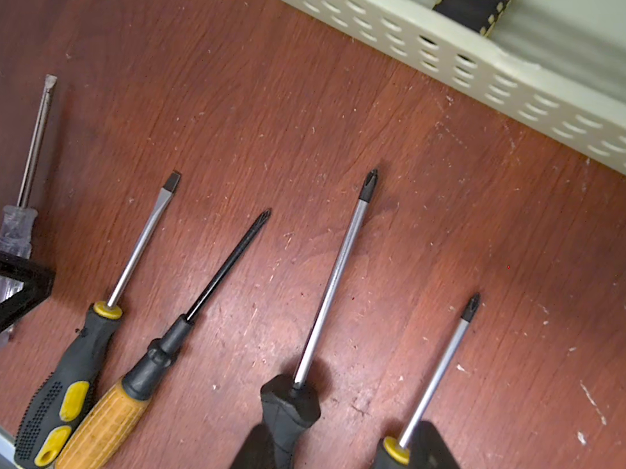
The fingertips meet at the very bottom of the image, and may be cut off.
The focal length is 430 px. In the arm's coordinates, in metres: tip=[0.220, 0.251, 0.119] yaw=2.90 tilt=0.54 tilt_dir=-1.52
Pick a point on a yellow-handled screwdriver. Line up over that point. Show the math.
Yellow-handled screwdriver: at (105, 427)
Spot straight below the gripper: (392, 333)
Gap right in the picture ~ -0.137 m
Gap up in the picture ~ -0.044 m
Picture right, in the arm's axes = (cos(yaw), sin(yaw)) = (cos(2.90), sin(2.90)) = (-0.971, 0.239)
Picture up, in the arm's axes = (-sin(yaw), cos(yaw)) = (-0.239, -0.971)
Move = gap right * picture right + gap up * picture up = -0.137 * (-0.971, 0.239) + (-0.044) * (-0.239, -0.971) = (0.144, 0.010) m
Target = tip + move = (0.220, 0.251) + (0.144, 0.010) = (0.364, 0.261) m
Distance to move = sqrt(0.144**2 + 0.010**2) = 0.144 m
Lined up to begin with (within 0.02 m)? 0.144 >= 0.02, so no
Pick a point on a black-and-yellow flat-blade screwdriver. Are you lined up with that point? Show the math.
Black-and-yellow flat-blade screwdriver: at (64, 391)
Spot straight below the gripper: (392, 333)
Gap right in the picture ~ -0.160 m
Gap up in the picture ~ -0.030 m
Picture right, in the arm's axes = (cos(yaw), sin(yaw)) = (cos(2.90), sin(2.90)) = (-0.971, 0.239)
Picture up, in the arm's axes = (-sin(yaw), cos(yaw)) = (-0.239, -0.971)
Move = gap right * picture right + gap up * picture up = -0.160 * (-0.971, 0.239) + (-0.030) * (-0.239, -0.971) = (0.163, -0.009) m
Target = tip + move = (0.220, 0.251) + (0.163, -0.009) = (0.383, 0.242) m
Distance to move = sqrt(0.163**2 + (-0.009)**2) = 0.163 m
Lined up (within 0.02 m)? 0.163 >= 0.02, so no
